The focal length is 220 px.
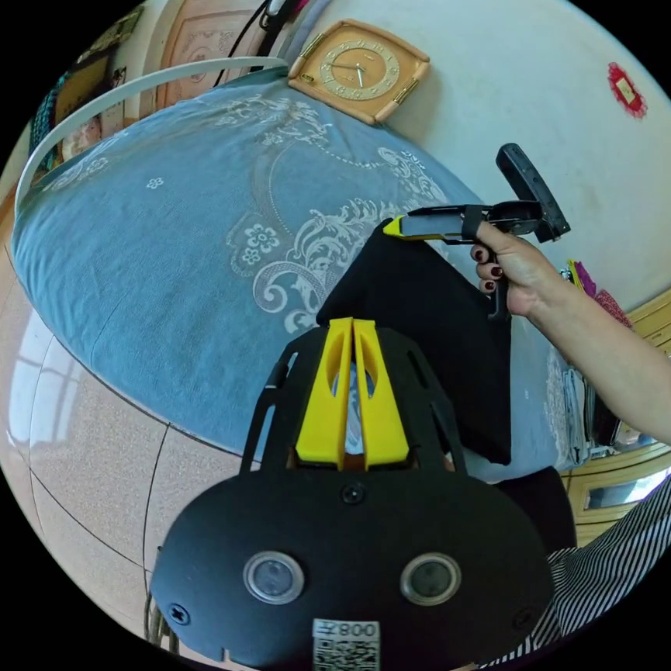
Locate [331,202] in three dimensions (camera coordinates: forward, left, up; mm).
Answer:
(542, 16, 366)

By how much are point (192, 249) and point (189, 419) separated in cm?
29.5

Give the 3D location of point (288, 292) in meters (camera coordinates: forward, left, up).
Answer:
(0.403, 0.088, 0.081)

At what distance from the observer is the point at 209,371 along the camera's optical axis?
1.007ft

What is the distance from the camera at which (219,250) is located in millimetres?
366

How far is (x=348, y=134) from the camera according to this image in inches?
29.85

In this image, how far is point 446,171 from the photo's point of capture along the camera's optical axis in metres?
1.144

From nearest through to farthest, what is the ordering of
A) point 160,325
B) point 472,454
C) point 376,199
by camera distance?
1. point 160,325
2. point 472,454
3. point 376,199

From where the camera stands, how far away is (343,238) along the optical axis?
51.1 cm

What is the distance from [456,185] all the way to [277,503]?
1732 millimetres

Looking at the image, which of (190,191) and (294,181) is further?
(294,181)

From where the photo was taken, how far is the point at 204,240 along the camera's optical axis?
35.7cm

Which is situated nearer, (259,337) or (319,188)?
(259,337)

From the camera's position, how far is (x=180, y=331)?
0.301 m

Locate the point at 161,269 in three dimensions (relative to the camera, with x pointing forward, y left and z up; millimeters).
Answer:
(306, 309, 112)

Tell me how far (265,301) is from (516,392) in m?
0.902

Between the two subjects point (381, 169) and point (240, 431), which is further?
point (381, 169)

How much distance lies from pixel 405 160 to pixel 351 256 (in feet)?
2.952

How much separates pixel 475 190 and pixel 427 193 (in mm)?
875

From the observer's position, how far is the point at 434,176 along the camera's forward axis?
3.272 feet

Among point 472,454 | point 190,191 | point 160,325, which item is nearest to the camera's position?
point 160,325

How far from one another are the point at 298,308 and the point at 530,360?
3.634ft

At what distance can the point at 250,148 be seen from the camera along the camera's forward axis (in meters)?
0.486
